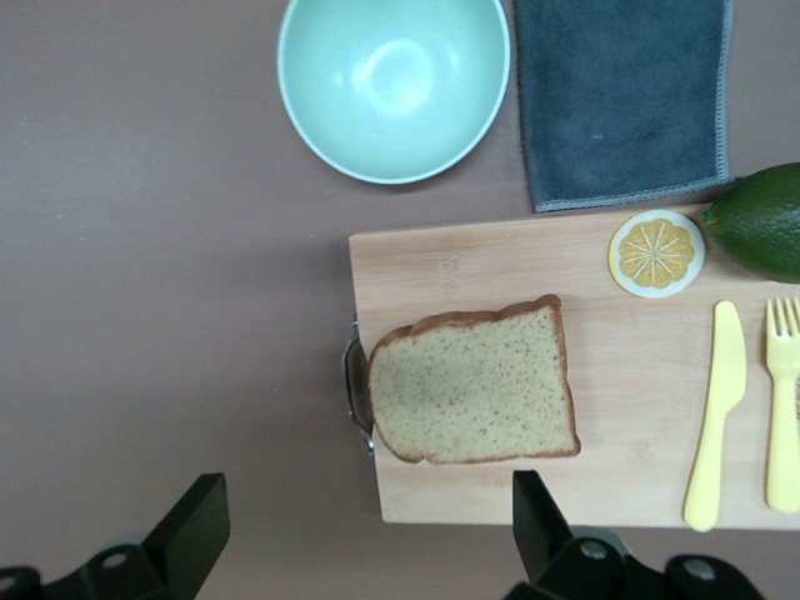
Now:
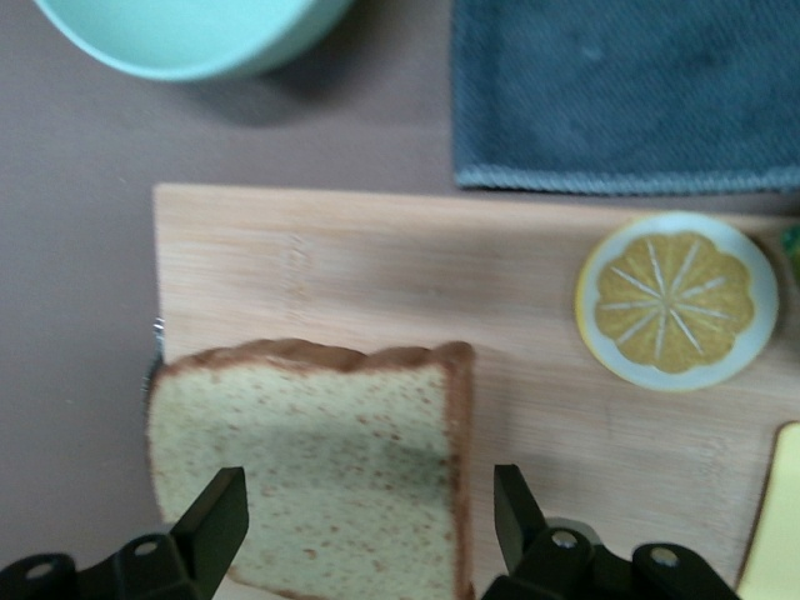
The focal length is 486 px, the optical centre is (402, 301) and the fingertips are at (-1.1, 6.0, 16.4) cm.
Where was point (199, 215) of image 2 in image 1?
[381, 250]
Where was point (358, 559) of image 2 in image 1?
[512, 426]
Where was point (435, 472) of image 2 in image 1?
[552, 364]
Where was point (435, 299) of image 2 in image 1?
[533, 274]
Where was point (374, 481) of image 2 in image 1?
[518, 378]
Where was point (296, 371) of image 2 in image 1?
[467, 326]
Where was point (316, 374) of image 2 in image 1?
[479, 325]
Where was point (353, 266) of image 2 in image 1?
[483, 264]
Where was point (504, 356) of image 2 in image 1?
[574, 297]
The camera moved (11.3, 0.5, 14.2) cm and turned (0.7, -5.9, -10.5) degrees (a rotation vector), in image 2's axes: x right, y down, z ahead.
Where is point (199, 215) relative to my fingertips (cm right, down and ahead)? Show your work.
Same point in image 1: (381, 250)
Lens distortion: small
Without the rotation = (381, 250) rotated by (-0.7, 5.9, 10.5) degrees = (440, 257)
Parallax in x = 440 - 199 = 241 px
Pixels from centre = 440 - 402 = 38 px
Depth = (focal length * move right - pixels from centre * move ahead) / parallax = (486 * 11.3 - 38 * 14.2) / 241 = (5491.8 - 539.6) / 241 = 4952.2 / 241 = 20.5 cm
Right of the camera ≈ -8.7 cm
Down from the camera ≈ -3.7 cm
Offset = (right, down, depth) - fingertips = (-8.7, -3.7, 20.5) - (-1.1, 6.0, 16.4) = (-7.6, -9.7, 4.1) cm
Between the fingers? no
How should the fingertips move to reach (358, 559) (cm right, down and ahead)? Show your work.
Same point in image 1: (512, 426)
Lens distortion: small
Without the rotation = (512, 426) rotated by (-0.7, 5.9, 10.5) degrees = (540, 459)
Parallax in x = 540 - 358 = 182 px
Pixels from centre = 540 - 402 = 138 px
Depth = (focal length * move right - pixels from centre * move ahead) / parallax = (486 * 11.3 - 138 * 14.2) / 182 = (5491.8 - 1959.6) / 182 = 3532.2 / 182 = 19.4 cm
Right of the camera = (x - centre x) * depth / focal length = (358 - 402) * 19.4 / 486 = -1.8 cm
Down from the camera = (y - centre y) * depth / focal length = (559 - 301) * 19.4 / 486 = 10.3 cm
Offset = (right, down, depth) - fingertips = (-1.8, 10.3, 19.4) - (-1.1, 6.0, 16.4) = (-0.7, 4.3, 3.0) cm
Between the fingers? no
